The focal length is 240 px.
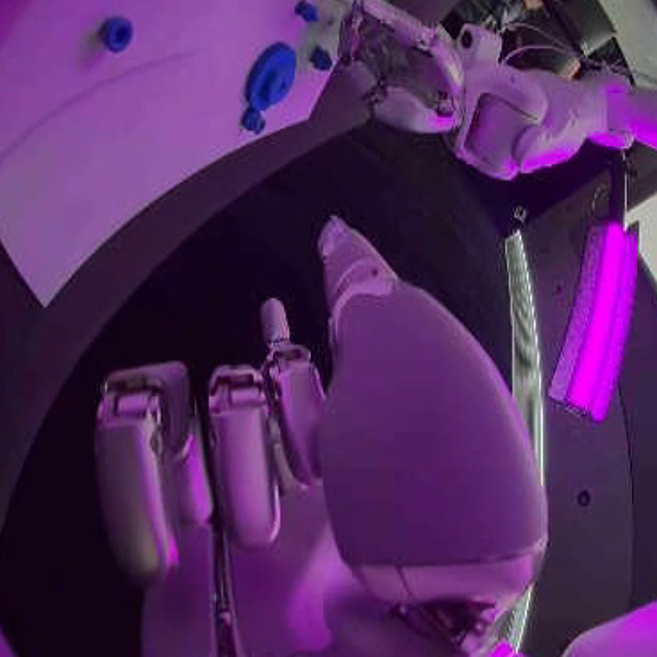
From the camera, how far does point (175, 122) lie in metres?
0.144

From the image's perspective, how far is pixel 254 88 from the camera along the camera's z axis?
17.9 cm

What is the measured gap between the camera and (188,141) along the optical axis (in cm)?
17.3

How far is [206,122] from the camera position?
174 millimetres

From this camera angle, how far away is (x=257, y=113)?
0.213 m
